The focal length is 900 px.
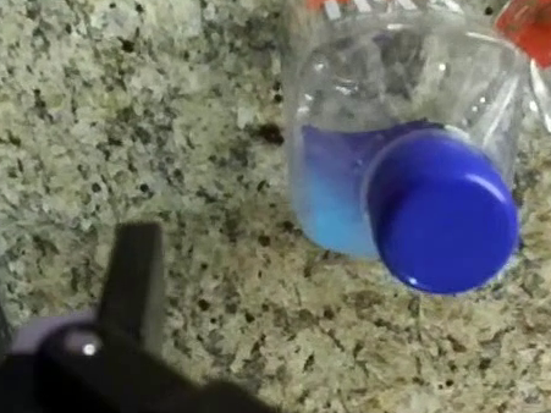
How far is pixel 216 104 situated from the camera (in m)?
0.362

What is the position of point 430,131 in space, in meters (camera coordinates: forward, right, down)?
(0.200, 0.034, -0.017)

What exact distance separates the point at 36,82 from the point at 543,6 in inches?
7.69

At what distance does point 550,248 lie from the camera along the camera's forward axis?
0.392m

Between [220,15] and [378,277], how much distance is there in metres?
0.134

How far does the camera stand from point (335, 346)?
1.344 feet

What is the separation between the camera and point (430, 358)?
0.413m

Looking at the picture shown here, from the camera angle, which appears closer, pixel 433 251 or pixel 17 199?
pixel 433 251

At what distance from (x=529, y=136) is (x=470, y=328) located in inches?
3.62

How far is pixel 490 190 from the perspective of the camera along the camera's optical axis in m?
0.183

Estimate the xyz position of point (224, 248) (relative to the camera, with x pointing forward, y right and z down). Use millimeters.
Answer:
(389, -22, 18)

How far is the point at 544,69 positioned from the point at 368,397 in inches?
7.69

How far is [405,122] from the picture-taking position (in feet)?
0.687

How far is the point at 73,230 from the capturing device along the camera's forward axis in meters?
0.384

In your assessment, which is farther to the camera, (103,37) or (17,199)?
(17,199)

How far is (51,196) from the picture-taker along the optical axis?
0.377 metres

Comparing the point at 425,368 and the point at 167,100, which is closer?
the point at 167,100

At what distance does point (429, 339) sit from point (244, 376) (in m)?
0.086

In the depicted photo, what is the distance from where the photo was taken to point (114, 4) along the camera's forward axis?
1.134 feet

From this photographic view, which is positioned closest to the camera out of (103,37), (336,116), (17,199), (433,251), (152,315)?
(152,315)

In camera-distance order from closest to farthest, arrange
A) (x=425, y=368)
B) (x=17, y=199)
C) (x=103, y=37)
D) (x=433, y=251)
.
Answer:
(x=433, y=251)
(x=103, y=37)
(x=17, y=199)
(x=425, y=368)

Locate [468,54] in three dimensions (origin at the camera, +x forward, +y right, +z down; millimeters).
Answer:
(221, 47, -38)

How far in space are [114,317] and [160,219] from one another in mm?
259
